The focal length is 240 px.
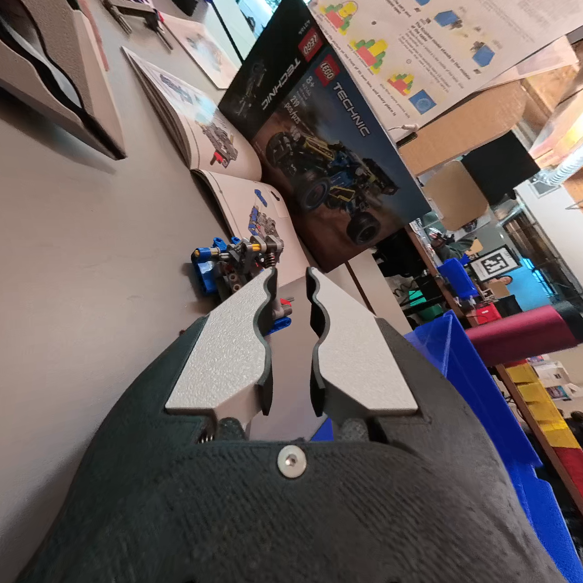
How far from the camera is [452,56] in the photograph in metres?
0.335

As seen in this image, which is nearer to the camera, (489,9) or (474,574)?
(474,574)

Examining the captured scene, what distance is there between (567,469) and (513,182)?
1.463 metres

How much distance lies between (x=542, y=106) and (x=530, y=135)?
1.417ft

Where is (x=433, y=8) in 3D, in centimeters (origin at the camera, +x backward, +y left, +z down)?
(-34.8, -20.3, -40.2)

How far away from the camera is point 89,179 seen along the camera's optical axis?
152 mm

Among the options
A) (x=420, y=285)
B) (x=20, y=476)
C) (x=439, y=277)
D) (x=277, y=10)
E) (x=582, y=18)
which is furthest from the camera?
(x=420, y=285)

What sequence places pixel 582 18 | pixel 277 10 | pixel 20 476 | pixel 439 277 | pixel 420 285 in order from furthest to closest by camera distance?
pixel 420 285 > pixel 439 277 > pixel 582 18 > pixel 277 10 > pixel 20 476

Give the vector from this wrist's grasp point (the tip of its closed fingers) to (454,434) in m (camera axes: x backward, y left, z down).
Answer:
(0.094, -0.039, 0.048)

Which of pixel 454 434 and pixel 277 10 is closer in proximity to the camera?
pixel 454 434

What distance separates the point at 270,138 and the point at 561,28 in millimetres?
412

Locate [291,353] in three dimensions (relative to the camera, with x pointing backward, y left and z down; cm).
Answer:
(-21.6, 0.0, 5.5)

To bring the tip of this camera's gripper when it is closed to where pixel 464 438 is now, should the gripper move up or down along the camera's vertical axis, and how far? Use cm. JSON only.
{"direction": "down", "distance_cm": 4.9}

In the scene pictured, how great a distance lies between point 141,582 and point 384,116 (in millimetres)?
445

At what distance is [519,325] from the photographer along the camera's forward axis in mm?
341

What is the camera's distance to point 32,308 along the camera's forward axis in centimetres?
10.8

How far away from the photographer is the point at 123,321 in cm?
13.1

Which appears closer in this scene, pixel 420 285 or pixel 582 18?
pixel 582 18

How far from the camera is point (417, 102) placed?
0.337 m

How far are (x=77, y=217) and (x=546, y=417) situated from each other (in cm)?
195.8

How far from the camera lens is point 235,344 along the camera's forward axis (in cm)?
8.2

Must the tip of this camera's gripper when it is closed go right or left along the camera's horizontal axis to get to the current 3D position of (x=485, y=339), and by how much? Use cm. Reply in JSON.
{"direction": "right", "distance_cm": 28.7}

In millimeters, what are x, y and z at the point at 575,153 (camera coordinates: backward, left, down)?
(-3438, -3998, -1944)

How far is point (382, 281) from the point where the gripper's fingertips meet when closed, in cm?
41.6

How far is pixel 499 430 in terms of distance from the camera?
0.316 meters

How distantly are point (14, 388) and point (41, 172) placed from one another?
114mm

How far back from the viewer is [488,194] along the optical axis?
1285 millimetres
